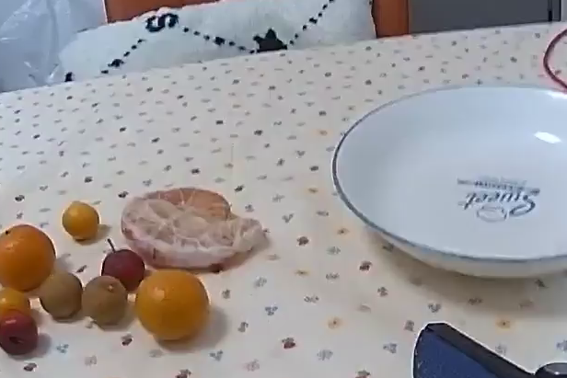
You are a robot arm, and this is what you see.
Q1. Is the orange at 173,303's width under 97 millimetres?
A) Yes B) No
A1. A

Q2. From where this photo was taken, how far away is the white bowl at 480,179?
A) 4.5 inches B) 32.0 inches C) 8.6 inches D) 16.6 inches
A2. D

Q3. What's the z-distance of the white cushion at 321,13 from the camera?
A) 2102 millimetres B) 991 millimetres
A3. B

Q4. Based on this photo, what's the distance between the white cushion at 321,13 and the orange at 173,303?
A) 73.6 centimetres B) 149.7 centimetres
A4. A

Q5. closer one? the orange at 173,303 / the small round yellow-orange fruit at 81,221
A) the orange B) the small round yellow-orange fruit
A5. A

